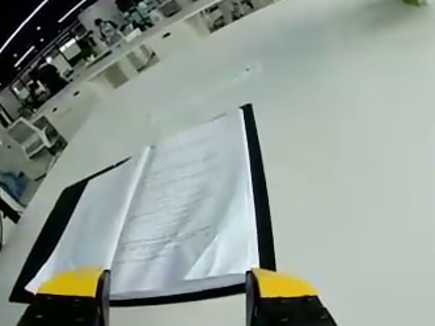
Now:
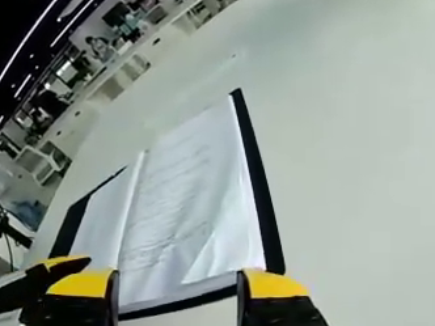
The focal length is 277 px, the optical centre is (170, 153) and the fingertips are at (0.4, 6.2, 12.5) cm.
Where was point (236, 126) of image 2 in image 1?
[244, 140]
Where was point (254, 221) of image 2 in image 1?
[255, 231]
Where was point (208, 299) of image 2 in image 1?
[210, 295]
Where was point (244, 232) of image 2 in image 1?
[245, 240]
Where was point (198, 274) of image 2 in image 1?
[199, 272]
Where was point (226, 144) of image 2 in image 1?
[233, 155]
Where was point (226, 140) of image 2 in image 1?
[234, 152]
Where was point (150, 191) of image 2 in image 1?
[155, 188]
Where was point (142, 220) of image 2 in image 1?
[144, 215]
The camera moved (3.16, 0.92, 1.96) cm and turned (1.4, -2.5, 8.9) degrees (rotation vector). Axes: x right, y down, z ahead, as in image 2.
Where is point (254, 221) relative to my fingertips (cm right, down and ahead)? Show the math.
Match in image 1: (255, 231)
Lens distortion: too large to triangulate
Depth ~ 22.0 cm
Right of the camera ~ 7.1 cm
Down from the camera ~ 5.7 cm
From the fingertips = (right, down, depth) - fingertips = (7.1, 5.7, 22.0) - (0.4, 6.2, 12.5) = (6.7, -0.5, 9.5) cm
Between the fingers? no
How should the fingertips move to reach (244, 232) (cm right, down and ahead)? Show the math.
Match in image 1: (245, 240)
Lens distortion: too large to triangulate
Depth ~ 21.6 cm
Right of the camera ~ 6.1 cm
Down from the camera ~ 6.5 cm
From the fingertips = (right, down, depth) - fingertips = (6.1, 6.5, 21.6) - (0.4, 6.2, 12.5) = (5.7, 0.3, 9.1) cm
Between the fingers? no
